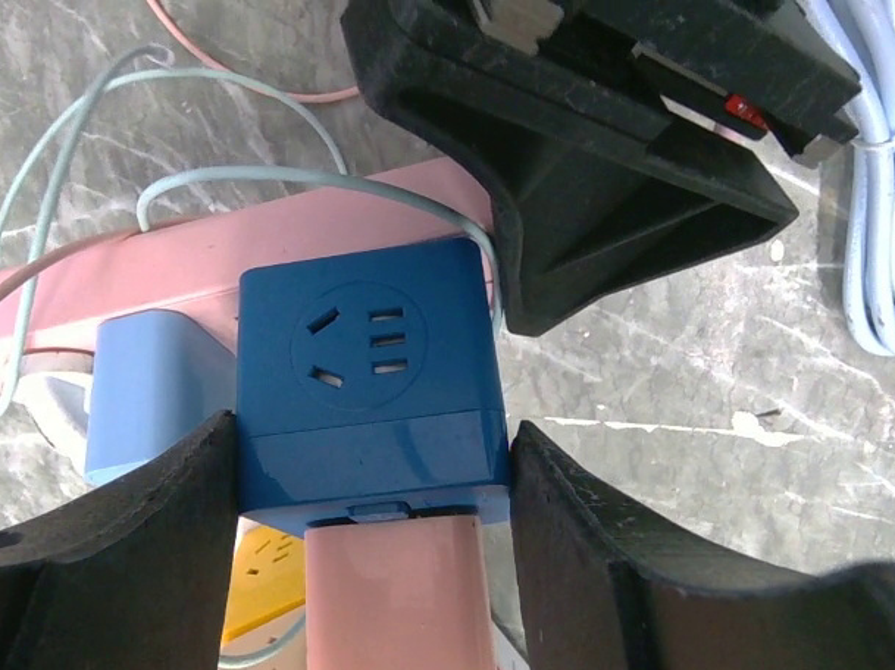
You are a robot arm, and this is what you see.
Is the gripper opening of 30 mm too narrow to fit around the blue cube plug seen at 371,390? Yes.
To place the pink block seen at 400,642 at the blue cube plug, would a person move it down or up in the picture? Up.
